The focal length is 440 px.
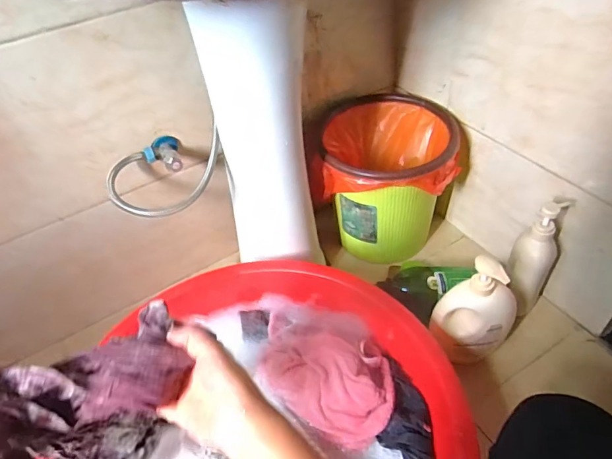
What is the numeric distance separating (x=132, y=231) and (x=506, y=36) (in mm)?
752

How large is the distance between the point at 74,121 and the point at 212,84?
23.0cm

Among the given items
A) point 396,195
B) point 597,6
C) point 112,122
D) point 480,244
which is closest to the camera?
point 597,6

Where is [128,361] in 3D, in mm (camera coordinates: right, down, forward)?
(-154, 115, 385)

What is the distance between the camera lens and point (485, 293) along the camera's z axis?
2.281 feet

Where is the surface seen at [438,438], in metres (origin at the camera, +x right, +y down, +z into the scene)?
(0.186, 0.293, 0.620)

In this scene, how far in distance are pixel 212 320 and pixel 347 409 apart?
29.1 centimetres

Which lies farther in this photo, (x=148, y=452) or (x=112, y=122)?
(x=112, y=122)

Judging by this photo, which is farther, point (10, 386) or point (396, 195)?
point (396, 195)

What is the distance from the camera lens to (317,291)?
81.3cm

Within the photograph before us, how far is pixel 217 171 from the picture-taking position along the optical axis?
0.889 meters

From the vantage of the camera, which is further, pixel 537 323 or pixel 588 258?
pixel 537 323

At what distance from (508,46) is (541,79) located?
0.285ft

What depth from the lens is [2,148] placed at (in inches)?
26.22

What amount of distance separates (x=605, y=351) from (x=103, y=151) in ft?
3.156

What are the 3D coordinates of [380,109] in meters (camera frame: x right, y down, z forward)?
(0.160, -0.260, 0.952)

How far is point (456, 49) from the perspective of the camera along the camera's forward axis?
2.692 feet

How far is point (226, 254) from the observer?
1.033 meters

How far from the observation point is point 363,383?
0.651 metres

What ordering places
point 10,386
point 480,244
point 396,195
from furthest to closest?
1. point 480,244
2. point 396,195
3. point 10,386

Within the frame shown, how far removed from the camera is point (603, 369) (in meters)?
0.800

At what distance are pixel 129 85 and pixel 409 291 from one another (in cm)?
61.0

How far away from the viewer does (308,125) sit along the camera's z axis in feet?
2.978
